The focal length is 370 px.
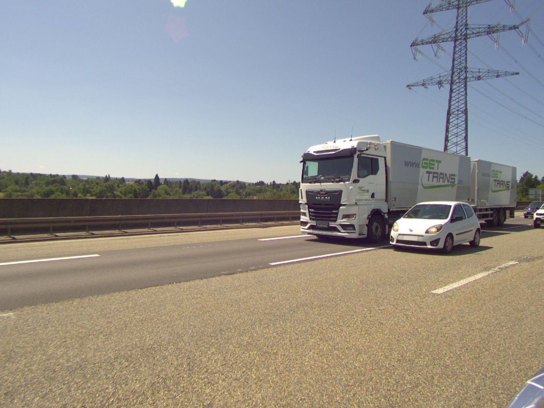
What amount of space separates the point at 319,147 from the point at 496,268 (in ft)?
23.1

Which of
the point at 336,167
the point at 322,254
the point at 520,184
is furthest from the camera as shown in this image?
the point at 520,184

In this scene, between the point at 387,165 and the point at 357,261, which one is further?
the point at 387,165

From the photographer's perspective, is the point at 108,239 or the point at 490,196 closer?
the point at 108,239

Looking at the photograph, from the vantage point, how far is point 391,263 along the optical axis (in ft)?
29.8

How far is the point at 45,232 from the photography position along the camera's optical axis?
13760 mm

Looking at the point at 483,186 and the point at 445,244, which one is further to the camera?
the point at 483,186

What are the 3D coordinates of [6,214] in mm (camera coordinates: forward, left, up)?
(12859, 9714, -392)

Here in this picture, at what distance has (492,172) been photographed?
21.7 meters

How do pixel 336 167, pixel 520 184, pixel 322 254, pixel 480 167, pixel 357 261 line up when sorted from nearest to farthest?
pixel 357 261 → pixel 322 254 → pixel 336 167 → pixel 480 167 → pixel 520 184

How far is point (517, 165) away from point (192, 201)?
20791 millimetres

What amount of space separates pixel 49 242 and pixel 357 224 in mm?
10337

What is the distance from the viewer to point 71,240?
41.3 feet

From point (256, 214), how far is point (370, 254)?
10217 millimetres

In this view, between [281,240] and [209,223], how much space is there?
6741mm

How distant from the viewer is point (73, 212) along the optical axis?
1452 centimetres

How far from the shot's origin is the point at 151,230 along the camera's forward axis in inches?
611

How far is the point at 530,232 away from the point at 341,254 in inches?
515

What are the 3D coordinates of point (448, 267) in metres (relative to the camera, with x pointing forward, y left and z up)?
(8.64, -3.88, -1.35)

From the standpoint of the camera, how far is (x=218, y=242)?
12.9 meters

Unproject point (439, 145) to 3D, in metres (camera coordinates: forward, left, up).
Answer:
(16.44, -7.07, 2.41)

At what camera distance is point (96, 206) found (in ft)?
49.7

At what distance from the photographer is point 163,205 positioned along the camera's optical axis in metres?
17.4
